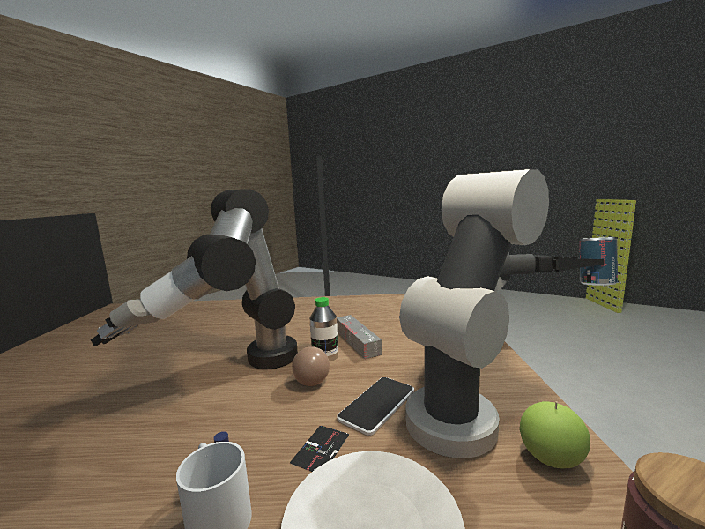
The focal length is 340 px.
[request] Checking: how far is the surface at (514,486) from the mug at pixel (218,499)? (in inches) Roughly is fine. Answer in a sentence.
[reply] Going straight from the surface at (514,486) to the mug at pixel (218,499) covers 14 inches.
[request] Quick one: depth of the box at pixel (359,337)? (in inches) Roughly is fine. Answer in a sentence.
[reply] The range from the camera to the box at pixel (359,337) is 31 inches.
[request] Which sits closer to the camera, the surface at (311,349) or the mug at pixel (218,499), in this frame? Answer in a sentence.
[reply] The surface at (311,349) and the mug at pixel (218,499) differ in depth, and the closer of them is the mug at pixel (218,499).
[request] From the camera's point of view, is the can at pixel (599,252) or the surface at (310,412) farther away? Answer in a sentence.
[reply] Of the surface at (310,412) and the can at pixel (599,252), the one farther from the camera is the can at pixel (599,252).
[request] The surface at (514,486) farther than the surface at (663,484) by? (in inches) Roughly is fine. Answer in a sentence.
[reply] The surface at (514,486) sits deeper in the scene than the surface at (663,484), by 6 inches.
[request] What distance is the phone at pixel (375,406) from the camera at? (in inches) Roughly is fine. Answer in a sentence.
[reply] The phone at pixel (375,406) appears at a camera distance of 23 inches.
